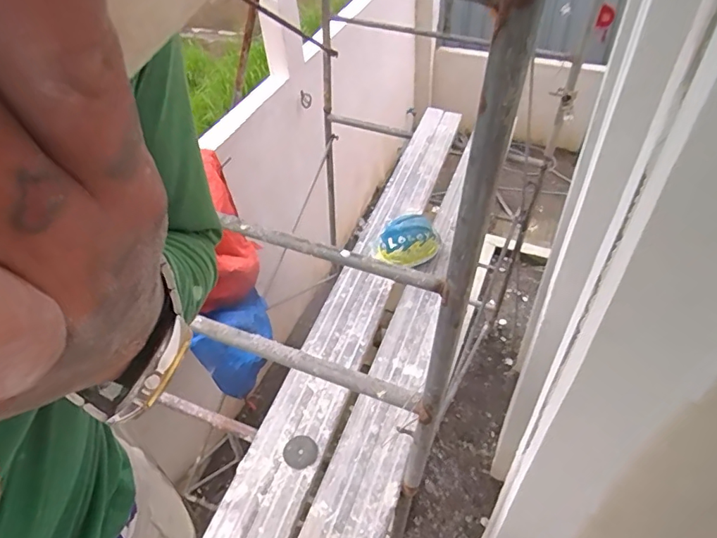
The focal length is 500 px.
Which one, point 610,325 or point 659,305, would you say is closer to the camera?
point 659,305

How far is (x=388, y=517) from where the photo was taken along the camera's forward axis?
1305 mm

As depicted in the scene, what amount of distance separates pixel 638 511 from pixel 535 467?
0.233 metres

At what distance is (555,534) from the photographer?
1.207 m

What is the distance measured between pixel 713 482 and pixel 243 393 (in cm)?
221.9

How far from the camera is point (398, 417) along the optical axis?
1.508 m

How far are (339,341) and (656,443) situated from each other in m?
1.057

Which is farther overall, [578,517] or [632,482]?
[578,517]

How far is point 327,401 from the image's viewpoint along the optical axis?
5.091ft

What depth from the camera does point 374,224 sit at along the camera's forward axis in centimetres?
217.5

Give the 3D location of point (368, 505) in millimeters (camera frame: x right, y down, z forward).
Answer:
(25, 633, 1323)

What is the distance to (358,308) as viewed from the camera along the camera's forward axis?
72.61 inches

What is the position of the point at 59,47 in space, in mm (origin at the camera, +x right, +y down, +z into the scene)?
(-45, -33, 74)

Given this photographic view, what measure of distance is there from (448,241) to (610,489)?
1239mm

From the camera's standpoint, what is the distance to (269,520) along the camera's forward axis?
130.5cm

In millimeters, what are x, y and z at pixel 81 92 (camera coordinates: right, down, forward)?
(-46, -29, 82)

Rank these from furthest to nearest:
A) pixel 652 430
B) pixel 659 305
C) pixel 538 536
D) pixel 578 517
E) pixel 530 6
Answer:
1. pixel 538 536
2. pixel 578 517
3. pixel 652 430
4. pixel 659 305
5. pixel 530 6

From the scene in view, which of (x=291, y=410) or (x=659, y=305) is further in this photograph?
(x=291, y=410)

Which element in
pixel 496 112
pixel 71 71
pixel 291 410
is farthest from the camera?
pixel 291 410

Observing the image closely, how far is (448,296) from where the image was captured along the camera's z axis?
29.84 inches

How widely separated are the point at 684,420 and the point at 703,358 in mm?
125

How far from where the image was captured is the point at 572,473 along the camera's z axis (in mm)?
1048

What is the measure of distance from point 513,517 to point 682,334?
31.26 inches
